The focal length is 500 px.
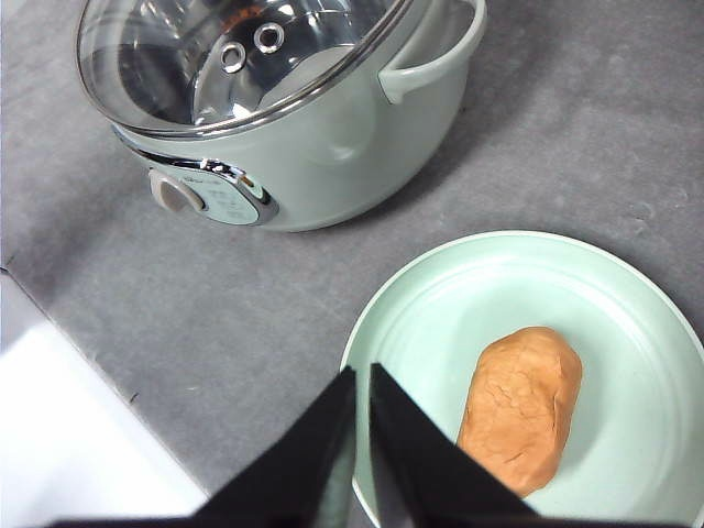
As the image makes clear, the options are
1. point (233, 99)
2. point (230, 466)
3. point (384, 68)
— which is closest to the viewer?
point (384, 68)

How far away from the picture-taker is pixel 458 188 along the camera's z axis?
360 millimetres

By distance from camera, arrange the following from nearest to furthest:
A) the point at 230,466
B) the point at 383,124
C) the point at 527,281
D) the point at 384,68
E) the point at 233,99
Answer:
1. the point at 384,68
2. the point at 383,124
3. the point at 527,281
4. the point at 230,466
5. the point at 233,99

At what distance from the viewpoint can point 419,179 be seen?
0.372 m

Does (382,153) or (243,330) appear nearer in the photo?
(382,153)

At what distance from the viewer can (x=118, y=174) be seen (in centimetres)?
47.9

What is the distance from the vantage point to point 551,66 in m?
0.374

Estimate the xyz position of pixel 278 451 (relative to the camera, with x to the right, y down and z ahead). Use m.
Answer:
(-0.014, 0.032, 0.083)

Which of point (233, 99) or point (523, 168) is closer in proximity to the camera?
point (523, 168)

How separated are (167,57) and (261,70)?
0.075 metres

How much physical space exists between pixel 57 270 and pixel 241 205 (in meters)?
0.249

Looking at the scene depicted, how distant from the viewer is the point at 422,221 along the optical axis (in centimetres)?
35.9

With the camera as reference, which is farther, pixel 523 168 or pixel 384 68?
pixel 523 168

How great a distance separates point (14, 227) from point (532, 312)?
1.617 feet

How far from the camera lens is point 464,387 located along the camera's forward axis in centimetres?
30.4

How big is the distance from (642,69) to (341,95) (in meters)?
0.231

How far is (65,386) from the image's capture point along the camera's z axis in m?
0.402

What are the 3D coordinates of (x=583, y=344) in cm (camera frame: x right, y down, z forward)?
(13.0, 4.8, 29.2)

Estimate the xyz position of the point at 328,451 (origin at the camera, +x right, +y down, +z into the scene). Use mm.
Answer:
(-6, 32, 83)

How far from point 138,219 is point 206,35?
0.554 ft

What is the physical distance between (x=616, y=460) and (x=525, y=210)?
16.0 centimetres

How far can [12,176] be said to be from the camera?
529 millimetres

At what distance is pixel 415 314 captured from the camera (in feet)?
1.069
